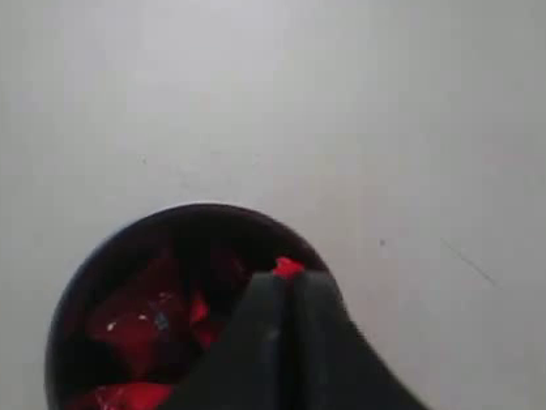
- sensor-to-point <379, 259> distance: 0.237 metres
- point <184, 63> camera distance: 0.250 metres
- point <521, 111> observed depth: 0.262 metres
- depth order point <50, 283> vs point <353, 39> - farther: point <353, 39>
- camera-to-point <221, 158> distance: 0.240 metres
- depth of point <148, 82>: 0.245 metres
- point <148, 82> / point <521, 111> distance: 0.152 metres
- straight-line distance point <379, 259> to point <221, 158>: 0.069 metres
